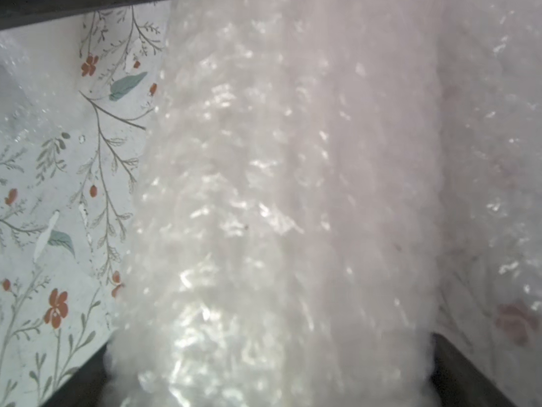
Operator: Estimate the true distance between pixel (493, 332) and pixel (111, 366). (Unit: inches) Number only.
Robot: 4.7
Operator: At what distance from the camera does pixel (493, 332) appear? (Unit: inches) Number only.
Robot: 4.7
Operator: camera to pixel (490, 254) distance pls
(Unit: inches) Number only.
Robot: 4.9
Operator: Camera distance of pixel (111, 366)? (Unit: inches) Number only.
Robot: 3.2
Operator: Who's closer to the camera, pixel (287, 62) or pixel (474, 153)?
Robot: pixel (287, 62)
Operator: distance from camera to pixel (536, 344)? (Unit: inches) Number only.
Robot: 4.4
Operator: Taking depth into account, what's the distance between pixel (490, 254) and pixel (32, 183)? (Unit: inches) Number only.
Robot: 10.9
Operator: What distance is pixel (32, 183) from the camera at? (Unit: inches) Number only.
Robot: 9.4
